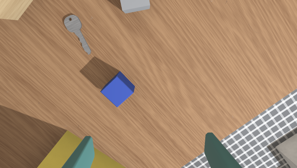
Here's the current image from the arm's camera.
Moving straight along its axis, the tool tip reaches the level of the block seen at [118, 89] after 12 cm.
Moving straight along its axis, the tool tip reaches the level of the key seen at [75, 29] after 15 cm.
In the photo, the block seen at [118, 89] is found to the left of the gripper.
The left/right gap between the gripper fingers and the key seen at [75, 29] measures 9 cm left.
